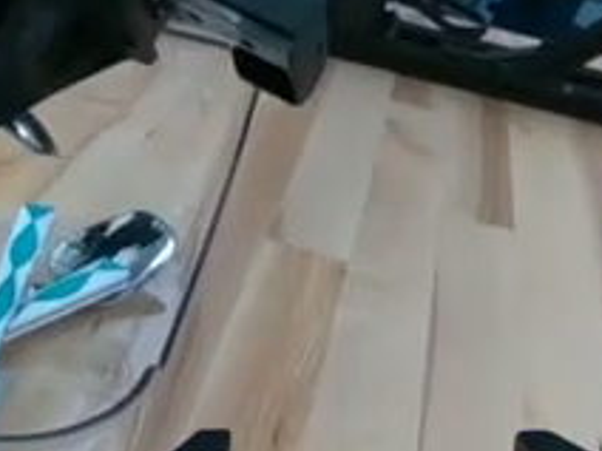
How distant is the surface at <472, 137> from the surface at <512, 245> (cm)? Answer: ~13.7cm
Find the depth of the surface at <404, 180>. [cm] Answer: ~54.7cm
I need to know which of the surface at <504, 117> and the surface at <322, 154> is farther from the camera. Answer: The surface at <504, 117>
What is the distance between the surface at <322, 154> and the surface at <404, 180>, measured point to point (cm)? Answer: ~5.1cm
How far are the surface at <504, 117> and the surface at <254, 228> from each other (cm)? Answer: ~27.4cm
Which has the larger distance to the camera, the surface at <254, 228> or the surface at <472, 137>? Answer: The surface at <472, 137>
